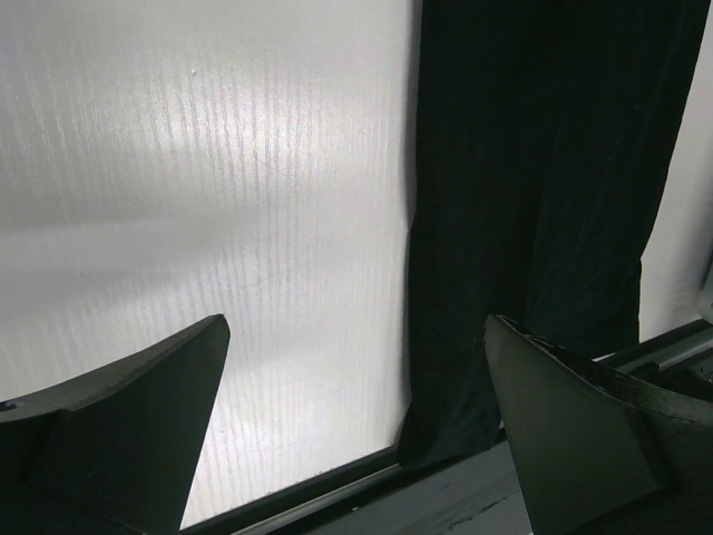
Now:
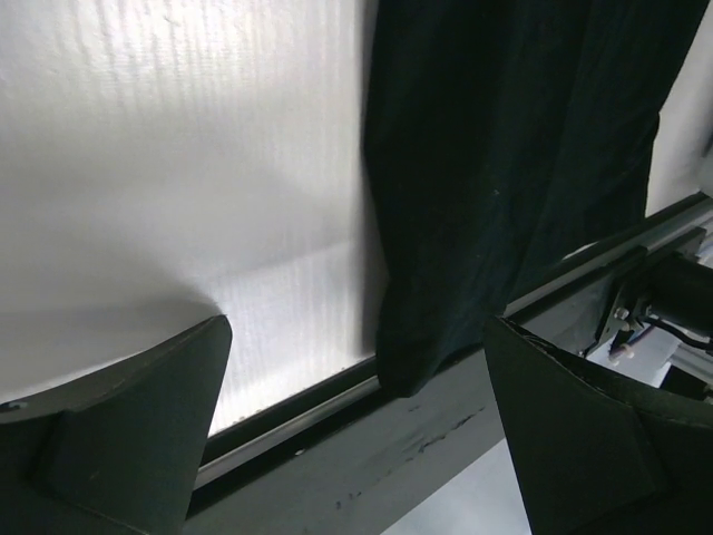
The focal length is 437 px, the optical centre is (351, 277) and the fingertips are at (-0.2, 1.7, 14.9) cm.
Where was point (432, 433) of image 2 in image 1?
[461, 512]
